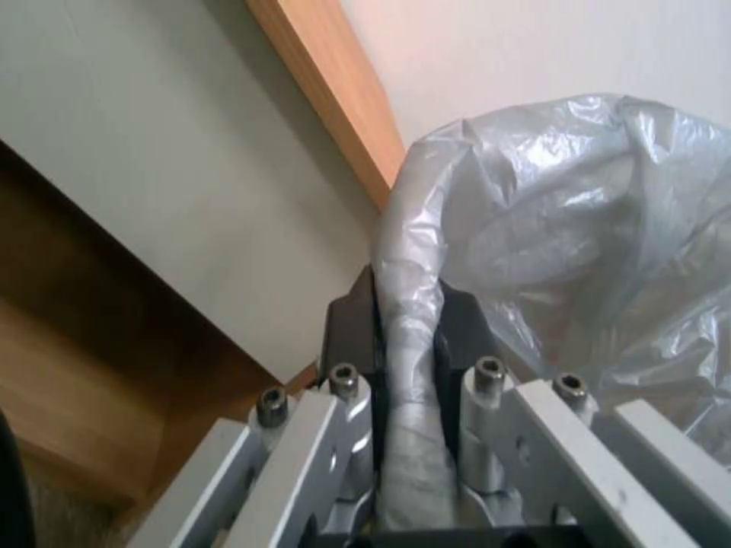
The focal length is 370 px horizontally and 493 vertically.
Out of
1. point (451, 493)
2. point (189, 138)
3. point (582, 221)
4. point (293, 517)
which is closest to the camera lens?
point (293, 517)

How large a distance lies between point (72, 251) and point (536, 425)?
52.7 cm

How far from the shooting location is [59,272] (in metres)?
0.411

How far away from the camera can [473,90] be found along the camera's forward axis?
23.33 inches

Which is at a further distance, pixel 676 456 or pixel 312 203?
pixel 312 203

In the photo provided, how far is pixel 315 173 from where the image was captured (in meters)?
0.243

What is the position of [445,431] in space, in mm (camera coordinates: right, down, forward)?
(21, 31, 98)

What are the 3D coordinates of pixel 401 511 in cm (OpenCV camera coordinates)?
(0.9, 4.3, 9.0)

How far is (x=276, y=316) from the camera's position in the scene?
296 millimetres

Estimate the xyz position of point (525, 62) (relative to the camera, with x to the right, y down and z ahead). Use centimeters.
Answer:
(25.1, -25.1, 57.9)

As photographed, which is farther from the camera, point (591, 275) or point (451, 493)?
point (591, 275)

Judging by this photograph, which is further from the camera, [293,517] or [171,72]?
[171,72]

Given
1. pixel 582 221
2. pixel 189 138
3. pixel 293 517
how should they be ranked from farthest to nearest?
pixel 189 138, pixel 582 221, pixel 293 517

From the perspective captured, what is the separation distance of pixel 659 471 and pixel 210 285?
0.264m

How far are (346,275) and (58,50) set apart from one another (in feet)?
0.641

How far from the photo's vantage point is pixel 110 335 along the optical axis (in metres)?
0.433

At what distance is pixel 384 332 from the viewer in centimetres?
11.0

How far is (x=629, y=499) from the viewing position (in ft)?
0.190

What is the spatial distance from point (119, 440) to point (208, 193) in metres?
0.290

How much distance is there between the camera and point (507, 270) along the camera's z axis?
0.157 metres

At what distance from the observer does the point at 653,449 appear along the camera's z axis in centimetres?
7.1

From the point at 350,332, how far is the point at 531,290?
9.5 cm

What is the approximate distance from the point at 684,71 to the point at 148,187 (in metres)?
0.799
